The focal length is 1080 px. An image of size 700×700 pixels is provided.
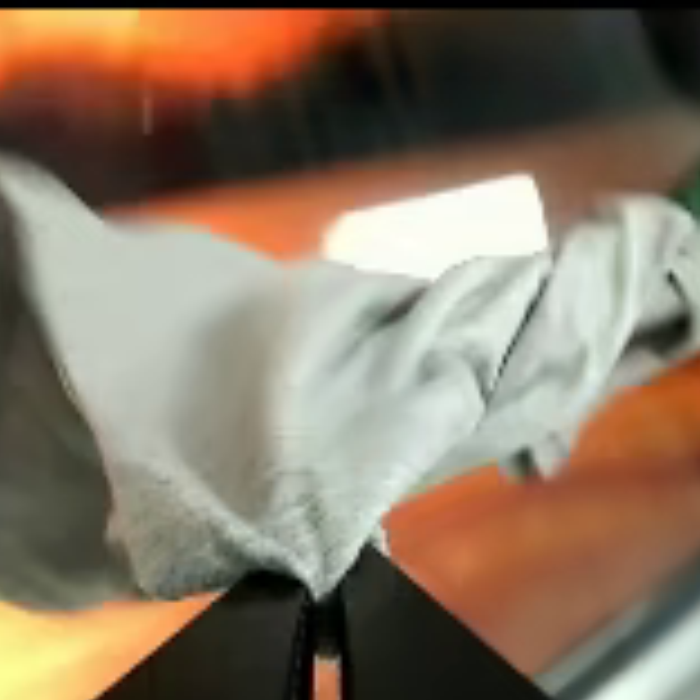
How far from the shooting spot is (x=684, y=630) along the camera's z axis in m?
0.857

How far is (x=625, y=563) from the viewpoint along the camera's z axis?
2.746ft

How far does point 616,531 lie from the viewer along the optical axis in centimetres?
83.7

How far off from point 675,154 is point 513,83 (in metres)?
0.221

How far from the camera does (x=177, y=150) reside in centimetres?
62.4

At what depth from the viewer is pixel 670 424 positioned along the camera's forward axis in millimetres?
921

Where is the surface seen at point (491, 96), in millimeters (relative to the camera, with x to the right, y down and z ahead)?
(109, -195, 844)

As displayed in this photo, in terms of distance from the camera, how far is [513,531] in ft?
2.476

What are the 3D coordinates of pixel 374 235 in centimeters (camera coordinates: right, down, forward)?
(1.6, -7.5, 71.6)

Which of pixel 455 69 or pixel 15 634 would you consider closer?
pixel 15 634

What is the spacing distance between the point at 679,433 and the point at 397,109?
1.253ft

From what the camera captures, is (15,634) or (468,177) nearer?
(15,634)

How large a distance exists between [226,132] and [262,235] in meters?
0.066

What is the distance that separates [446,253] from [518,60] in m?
0.215

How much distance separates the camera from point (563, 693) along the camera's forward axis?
75.0cm

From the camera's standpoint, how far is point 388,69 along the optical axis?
2.527 feet

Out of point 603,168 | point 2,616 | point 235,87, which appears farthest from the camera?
point 603,168

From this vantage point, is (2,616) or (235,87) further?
(235,87)

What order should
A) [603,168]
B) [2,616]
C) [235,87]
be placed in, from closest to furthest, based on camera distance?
[2,616] < [235,87] < [603,168]

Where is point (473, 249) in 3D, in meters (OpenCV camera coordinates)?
(0.089, -0.072, 0.783)

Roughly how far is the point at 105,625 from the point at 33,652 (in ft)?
0.129

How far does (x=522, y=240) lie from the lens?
82.7 centimetres

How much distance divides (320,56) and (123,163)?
19.3cm
